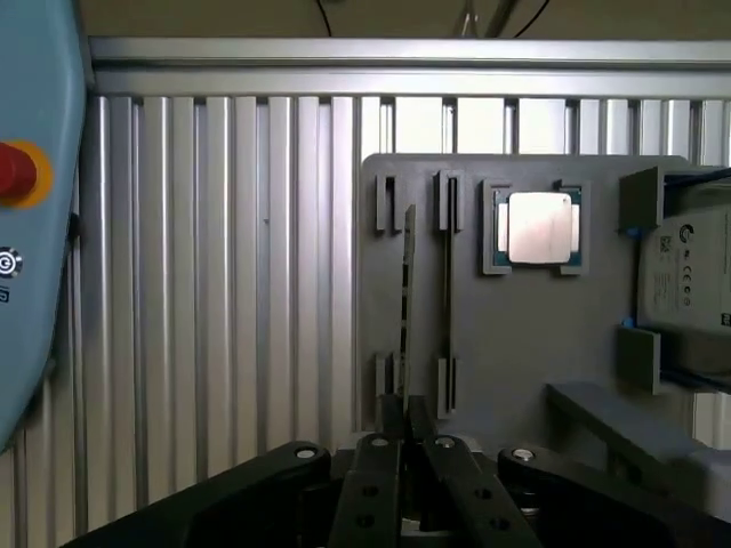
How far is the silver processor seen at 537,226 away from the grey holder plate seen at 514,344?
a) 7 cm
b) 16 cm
a
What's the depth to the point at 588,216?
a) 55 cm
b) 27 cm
b
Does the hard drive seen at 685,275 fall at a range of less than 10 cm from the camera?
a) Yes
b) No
b
